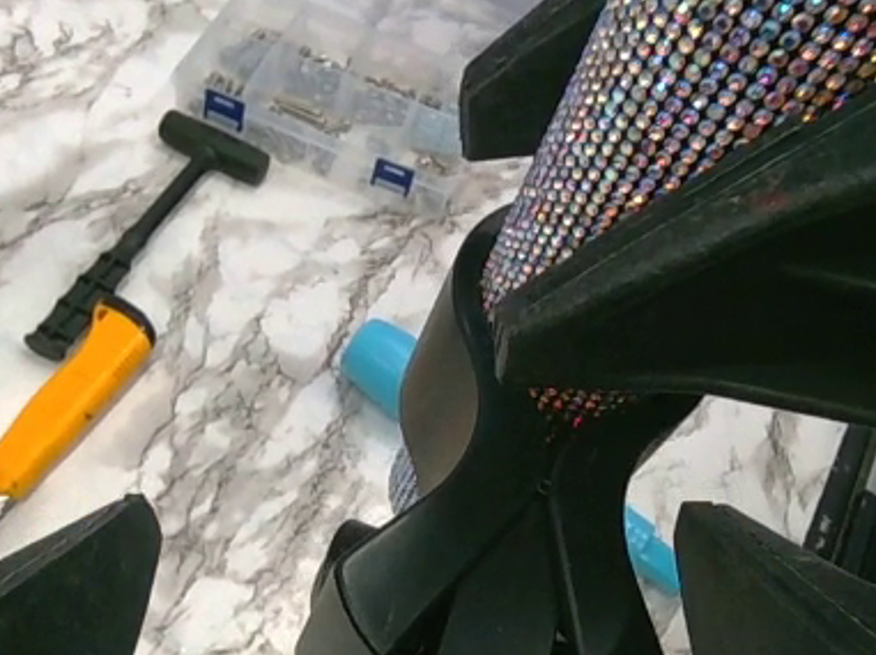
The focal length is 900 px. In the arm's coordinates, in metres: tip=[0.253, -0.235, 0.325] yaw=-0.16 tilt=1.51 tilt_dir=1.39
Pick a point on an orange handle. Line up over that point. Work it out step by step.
Orange handle: pixel (118, 341)
Spot straight below the gripper: (420, 529)
Error right in the image ≈ -0.113 m
Error up in the image ≈ 0.245 m
Image right, in the arm's axes = (cos(yaw), sin(yaw)) = (cos(-0.16), sin(-0.16)) = (0.987, -0.159)
Image up, in the arm's axes = (-sin(yaw), cos(yaw)) = (0.159, 0.987)
Move = error right × image right + error up × image up = -0.113 × (0.987, -0.159) + 0.245 × (0.159, 0.987) = (-0.073, 0.260) m
New position = tip + move = (0.253, -0.235) + (-0.073, 0.260) = (0.180, 0.025) m
Length of the move = √((-0.073)² + 0.260²) = 0.270 m
Lined up to begin with (within 0.02 m)? 0.270 ≥ 0.02, so no
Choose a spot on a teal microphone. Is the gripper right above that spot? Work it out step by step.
Teal microphone: pixel (378, 352)
Spot straight below the gripper: (420, 529)
Error right in the image ≈ 0.025 m (as if seen from straight overhead; perspective puts the point's pixel left of the landing spot)
Error up in the image ≈ 0.254 m
Image right, in the arm's axes = (cos(yaw), sin(yaw)) = (cos(-0.16), sin(-0.16)) = (0.987, -0.159)
Image up, in the arm's axes = (-sin(yaw), cos(yaw)) = (0.159, 0.987)
Move = error right × image right + error up × image up = 0.025 × (0.987, -0.159) + 0.254 × (0.159, 0.987) = (0.065, 0.247) m
New position = tip + move = (0.253, -0.235) + (0.065, 0.247) = (0.318, 0.012) m
Length of the move = √(0.065² + 0.247²) = 0.255 m
Lined up (within 0.02 m)? 0.255 ≥ 0.02, so no
